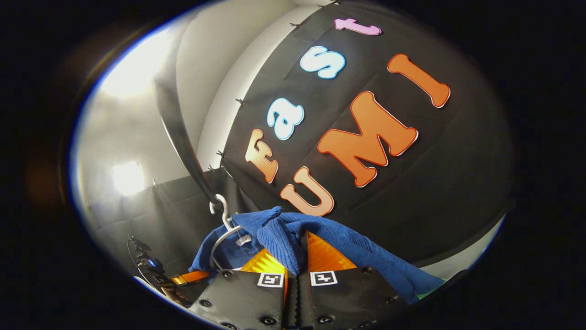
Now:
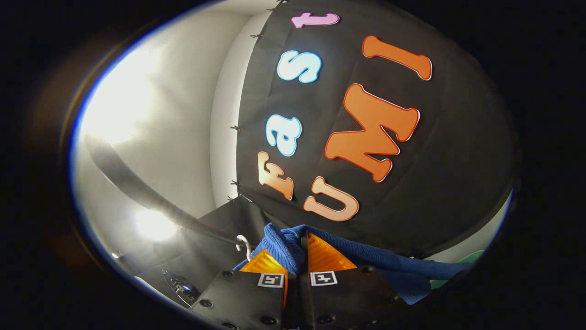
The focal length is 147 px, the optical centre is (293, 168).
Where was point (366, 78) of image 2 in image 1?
[380, 89]
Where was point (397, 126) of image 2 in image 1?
[392, 140]
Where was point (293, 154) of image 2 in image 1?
[286, 139]
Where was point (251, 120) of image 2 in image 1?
[258, 98]
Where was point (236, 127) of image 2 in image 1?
[241, 101]
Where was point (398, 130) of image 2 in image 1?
[392, 144]
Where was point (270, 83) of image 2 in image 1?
[289, 69]
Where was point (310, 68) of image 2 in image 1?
[331, 67]
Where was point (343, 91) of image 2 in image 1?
[354, 95]
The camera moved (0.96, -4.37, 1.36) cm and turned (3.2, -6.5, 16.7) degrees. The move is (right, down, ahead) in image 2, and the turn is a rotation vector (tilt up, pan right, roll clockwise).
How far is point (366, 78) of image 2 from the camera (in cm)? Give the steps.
Same point in image 1: (380, 89)
Lens distortion: too large to triangulate
Depth by eye ≈ 44.8 cm
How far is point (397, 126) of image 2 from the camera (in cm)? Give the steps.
Same point in image 1: (392, 140)
Lens distortion: too large to triangulate
Depth by eye ≈ 46.1 cm
